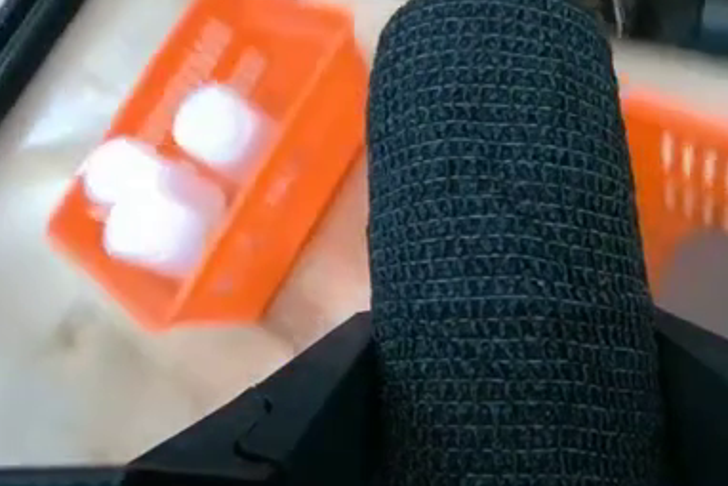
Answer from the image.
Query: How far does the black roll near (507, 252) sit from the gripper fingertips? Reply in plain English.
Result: The distance from the fingertips to the black roll near (507, 252) is 3 cm.
